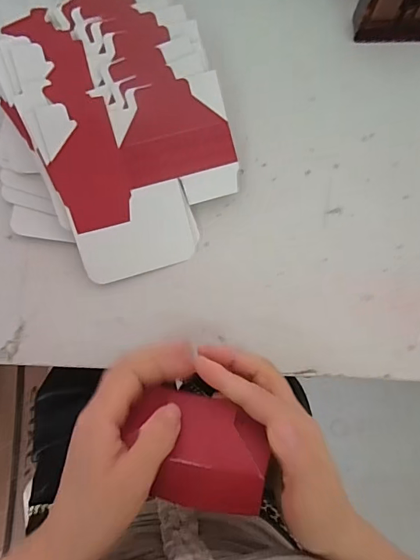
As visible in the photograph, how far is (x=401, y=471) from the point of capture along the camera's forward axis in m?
1.036

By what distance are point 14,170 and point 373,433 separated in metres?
1.006

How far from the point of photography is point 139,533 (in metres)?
0.319

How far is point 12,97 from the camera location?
330mm

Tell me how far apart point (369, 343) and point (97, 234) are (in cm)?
24.8

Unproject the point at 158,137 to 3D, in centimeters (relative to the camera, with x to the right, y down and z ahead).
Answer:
(-4.2, -11.9, 35.2)

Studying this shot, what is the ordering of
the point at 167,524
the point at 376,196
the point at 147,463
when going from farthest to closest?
the point at 376,196
the point at 167,524
the point at 147,463

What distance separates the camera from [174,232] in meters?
0.364

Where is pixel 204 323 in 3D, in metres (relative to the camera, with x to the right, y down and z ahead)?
(-0.005, 0.037, 0.363)

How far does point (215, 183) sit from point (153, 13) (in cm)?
14.6

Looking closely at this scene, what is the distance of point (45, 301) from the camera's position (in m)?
0.359

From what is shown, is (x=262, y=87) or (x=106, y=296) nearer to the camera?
(x=106, y=296)

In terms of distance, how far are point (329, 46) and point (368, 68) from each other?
1.69 inches

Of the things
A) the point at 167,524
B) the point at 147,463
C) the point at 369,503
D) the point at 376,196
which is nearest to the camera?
the point at 147,463

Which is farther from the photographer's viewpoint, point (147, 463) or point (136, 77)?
point (136, 77)

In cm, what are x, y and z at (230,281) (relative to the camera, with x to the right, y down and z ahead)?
(1.8, 0.1, 37.1)

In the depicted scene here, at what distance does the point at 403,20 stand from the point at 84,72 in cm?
30.8

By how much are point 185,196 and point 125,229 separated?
0.058 metres

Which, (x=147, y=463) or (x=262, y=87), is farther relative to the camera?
(x=262, y=87)

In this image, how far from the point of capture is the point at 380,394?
3.448 feet

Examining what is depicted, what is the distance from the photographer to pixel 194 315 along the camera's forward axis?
0.363 meters

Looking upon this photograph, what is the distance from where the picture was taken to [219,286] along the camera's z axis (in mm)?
369

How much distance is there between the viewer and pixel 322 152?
1.277 ft
